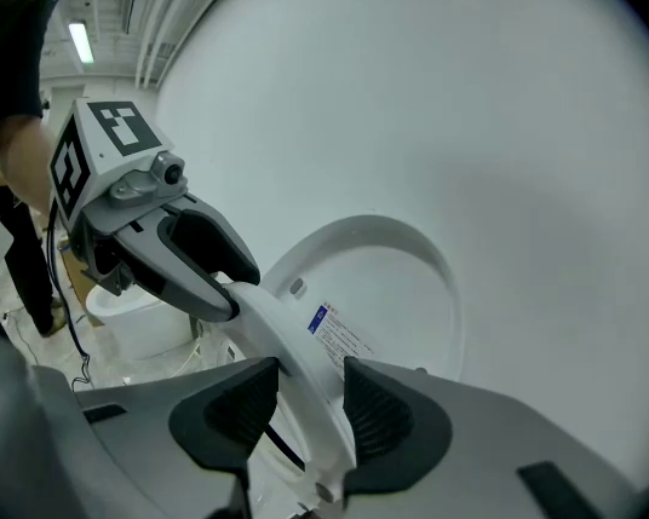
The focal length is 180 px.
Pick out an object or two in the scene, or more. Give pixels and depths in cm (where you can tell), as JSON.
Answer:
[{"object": "lid", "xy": [403, 283], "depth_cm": 26.4}, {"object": "seat", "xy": [281, 333]}]

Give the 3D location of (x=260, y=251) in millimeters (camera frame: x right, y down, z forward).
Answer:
(-168, -23, 467)

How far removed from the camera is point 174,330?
80.7cm

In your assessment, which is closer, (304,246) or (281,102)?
(304,246)

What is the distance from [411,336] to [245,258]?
0.828 feet

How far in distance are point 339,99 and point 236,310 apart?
1.421ft

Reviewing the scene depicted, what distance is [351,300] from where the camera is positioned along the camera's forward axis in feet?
1.020

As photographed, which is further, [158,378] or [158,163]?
[158,378]

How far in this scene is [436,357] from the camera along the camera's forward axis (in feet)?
0.736

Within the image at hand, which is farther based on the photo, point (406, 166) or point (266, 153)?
point (266, 153)

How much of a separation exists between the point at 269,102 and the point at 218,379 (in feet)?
2.099

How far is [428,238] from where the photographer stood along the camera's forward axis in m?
0.223

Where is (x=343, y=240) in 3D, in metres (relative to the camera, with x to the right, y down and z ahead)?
(0.032, -0.033, 0.315)

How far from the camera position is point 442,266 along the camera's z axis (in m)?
0.223

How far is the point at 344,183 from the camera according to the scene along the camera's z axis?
33.7 centimetres

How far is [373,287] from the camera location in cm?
29.1

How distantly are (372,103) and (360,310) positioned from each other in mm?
381

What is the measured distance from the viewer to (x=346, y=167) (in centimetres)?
33.2
